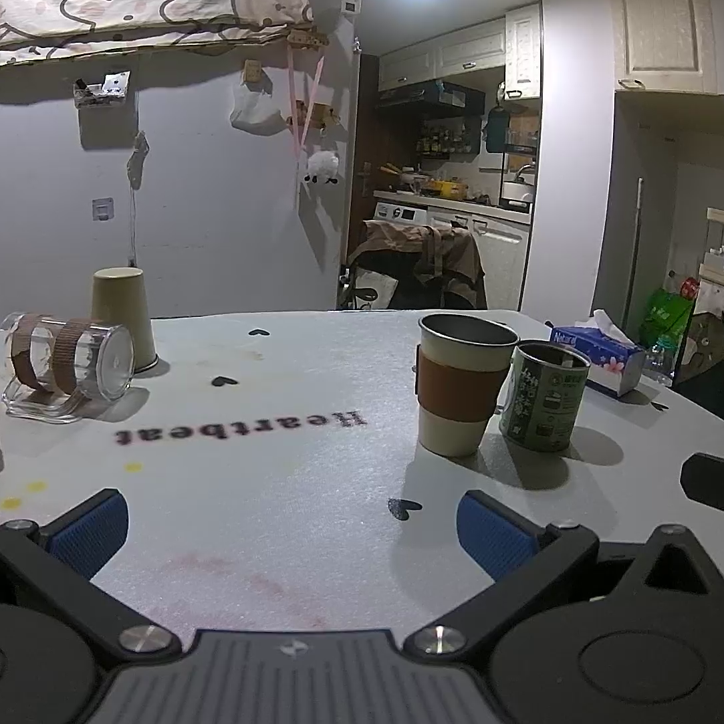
Please determine how far apart the tan paper cup located at (466, 352) and the green can located at (540, 413) are. Use centimeters. No need to be exact. Leave out the unit. 11
Measure the tan paper cup located at (466, 352) for me, longest side. Use centimeters. No need to be exact. Leave out the unit. 12
